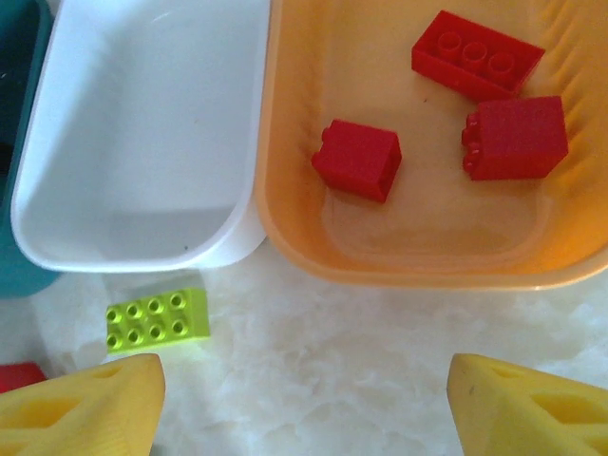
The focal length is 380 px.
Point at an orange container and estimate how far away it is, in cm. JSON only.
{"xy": [446, 230], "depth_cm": 21.2}
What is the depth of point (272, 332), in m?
0.229
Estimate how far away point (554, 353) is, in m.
0.186
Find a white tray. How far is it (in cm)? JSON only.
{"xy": [138, 166], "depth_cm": 28.7}
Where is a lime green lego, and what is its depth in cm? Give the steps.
Location: (167, 318)
Endpoints: (108, 330), (206, 311)
Size in the image = √((206 − 108)² + (330 − 311)²) = 100 px
True size ≈ 6.5 cm
Depth = focal length × true size ÷ size in the image = 380 × 6.5 ÷ 100 = 24.7 cm
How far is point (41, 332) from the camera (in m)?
0.279
